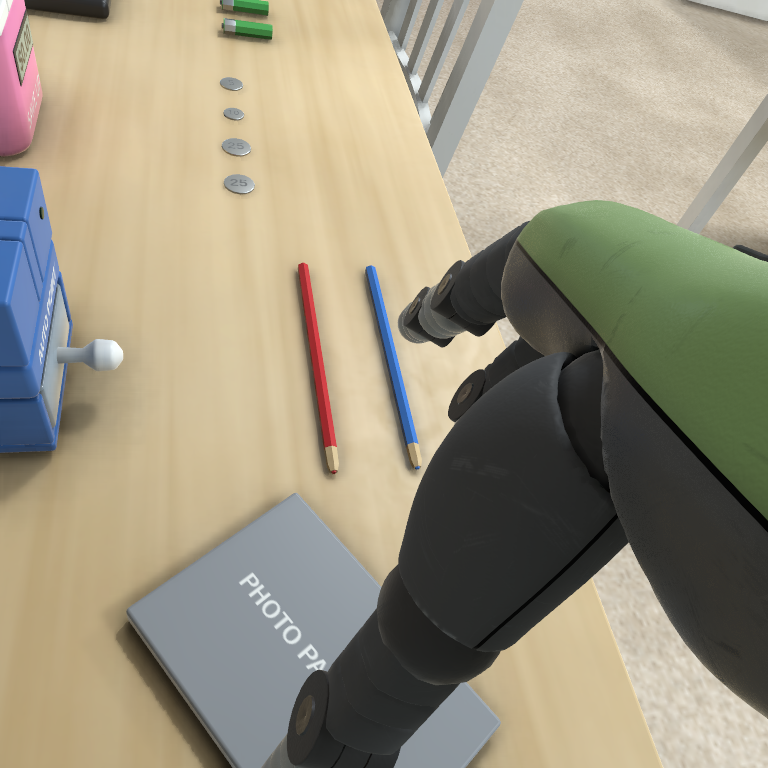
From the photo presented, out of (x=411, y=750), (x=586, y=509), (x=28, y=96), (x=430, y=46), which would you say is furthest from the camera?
(x=430, y=46)

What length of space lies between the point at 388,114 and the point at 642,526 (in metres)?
0.62

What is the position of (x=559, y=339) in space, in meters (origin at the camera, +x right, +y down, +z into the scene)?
(0.028, -0.007, 0.104)

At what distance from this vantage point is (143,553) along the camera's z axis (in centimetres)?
32.5

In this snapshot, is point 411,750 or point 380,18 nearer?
point 411,750

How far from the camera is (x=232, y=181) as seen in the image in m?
0.52

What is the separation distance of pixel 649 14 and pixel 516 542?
3.78 metres

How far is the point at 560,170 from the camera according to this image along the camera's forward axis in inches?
82.18

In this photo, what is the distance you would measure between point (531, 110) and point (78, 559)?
2.33 metres

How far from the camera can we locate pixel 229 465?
0.36 metres

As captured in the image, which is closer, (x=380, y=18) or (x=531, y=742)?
(x=531, y=742)

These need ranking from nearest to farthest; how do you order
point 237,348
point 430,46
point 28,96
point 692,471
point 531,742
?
1. point 692,471
2. point 531,742
3. point 237,348
4. point 28,96
5. point 430,46

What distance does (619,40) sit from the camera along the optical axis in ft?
9.43

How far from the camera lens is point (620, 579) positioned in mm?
1223

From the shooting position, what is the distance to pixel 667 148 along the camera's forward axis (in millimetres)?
2338

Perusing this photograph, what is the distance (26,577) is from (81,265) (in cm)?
21.2

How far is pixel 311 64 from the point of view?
0.66 meters

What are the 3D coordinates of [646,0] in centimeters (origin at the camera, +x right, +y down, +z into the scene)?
(131.3, -191.8, 328.0)

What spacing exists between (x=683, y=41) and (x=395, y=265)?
3251 mm

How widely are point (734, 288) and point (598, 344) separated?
1.9 cm

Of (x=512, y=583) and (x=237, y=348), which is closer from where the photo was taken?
(x=512, y=583)

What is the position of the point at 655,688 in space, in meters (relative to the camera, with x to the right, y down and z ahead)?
(0.459, 0.515, 1.108)

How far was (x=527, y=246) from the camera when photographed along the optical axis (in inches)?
4.96
